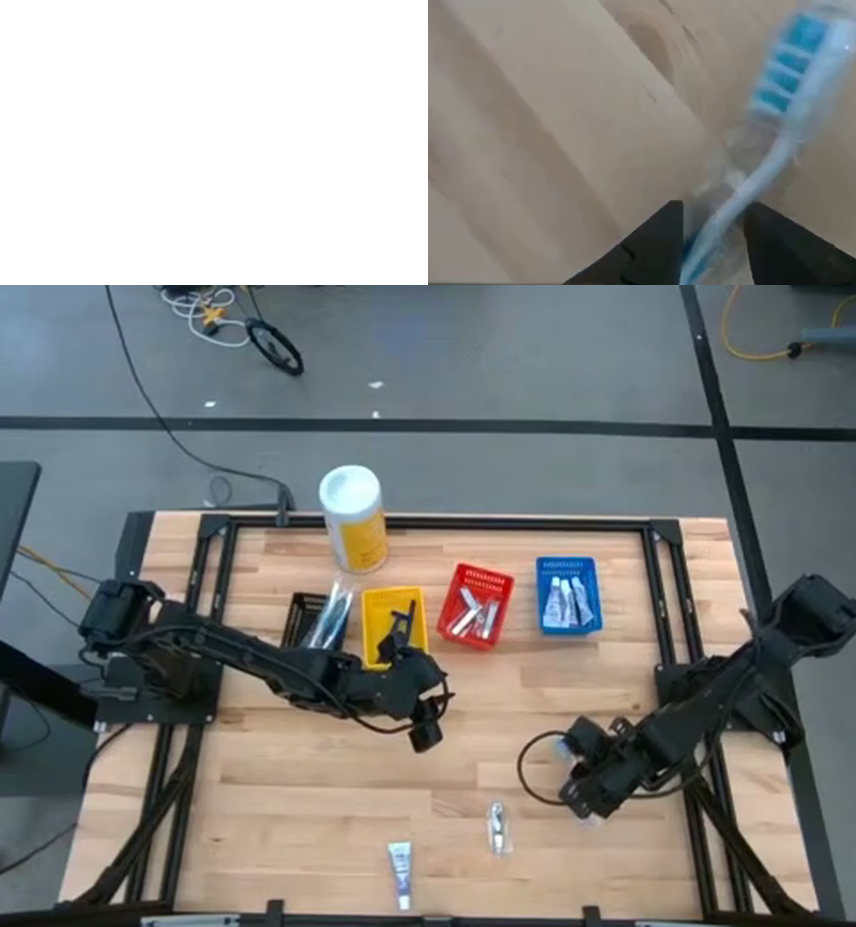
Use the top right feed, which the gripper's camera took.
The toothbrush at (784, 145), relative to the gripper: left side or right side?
Right
